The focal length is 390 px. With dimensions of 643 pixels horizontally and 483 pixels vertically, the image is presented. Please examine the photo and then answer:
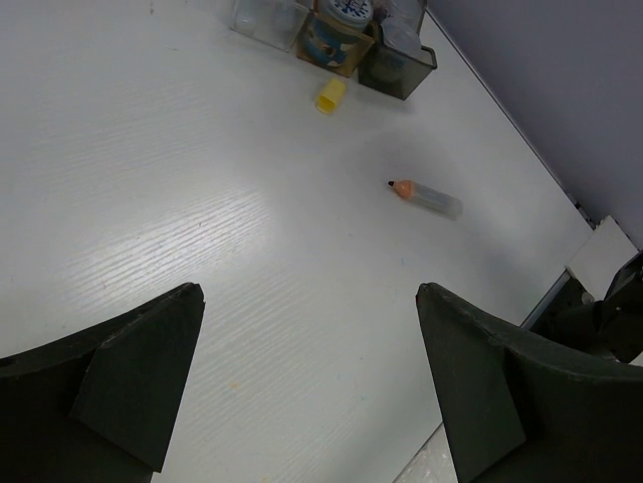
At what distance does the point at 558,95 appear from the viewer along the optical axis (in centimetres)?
61.9

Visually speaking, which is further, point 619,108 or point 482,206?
point 619,108

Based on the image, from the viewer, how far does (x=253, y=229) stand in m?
0.35

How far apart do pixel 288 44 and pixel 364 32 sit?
0.292ft

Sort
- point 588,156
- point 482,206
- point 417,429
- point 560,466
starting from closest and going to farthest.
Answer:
point 560,466 → point 417,429 → point 482,206 → point 588,156

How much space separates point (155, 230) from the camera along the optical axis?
1.036ft

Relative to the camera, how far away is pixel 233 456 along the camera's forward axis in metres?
0.28

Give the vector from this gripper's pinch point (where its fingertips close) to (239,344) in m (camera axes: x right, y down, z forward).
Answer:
(-0.061, 0.061, 0.161)

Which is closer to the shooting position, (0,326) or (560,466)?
(560,466)

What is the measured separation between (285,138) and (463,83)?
36.1 cm

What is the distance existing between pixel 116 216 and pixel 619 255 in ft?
2.27

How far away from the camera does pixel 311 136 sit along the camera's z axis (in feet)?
1.41

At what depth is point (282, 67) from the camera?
0.45 meters

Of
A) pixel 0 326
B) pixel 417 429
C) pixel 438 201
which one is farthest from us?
pixel 438 201

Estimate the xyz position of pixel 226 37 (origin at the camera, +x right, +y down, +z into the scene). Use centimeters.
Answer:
(-10.8, -23.2, 43.2)

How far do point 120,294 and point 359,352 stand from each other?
0.20 meters

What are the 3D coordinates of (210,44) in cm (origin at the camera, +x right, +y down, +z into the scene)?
(-12.2, -21.7, 41.8)

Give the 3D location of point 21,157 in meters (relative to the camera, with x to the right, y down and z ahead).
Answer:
(-0.229, -0.068, 0.293)

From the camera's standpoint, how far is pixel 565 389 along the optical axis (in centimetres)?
5.8

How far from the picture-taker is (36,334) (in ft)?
0.84

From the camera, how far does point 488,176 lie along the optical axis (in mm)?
546

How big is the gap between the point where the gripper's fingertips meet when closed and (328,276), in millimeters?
221

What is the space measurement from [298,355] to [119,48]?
0.33 meters

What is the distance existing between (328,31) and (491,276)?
13.34 inches

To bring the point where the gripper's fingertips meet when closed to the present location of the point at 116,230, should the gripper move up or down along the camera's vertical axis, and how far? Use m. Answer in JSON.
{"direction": "up", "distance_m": 0.029}

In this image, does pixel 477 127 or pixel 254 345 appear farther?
pixel 477 127

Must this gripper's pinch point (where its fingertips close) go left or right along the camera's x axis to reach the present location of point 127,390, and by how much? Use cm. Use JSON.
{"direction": "left", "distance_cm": 4.2}
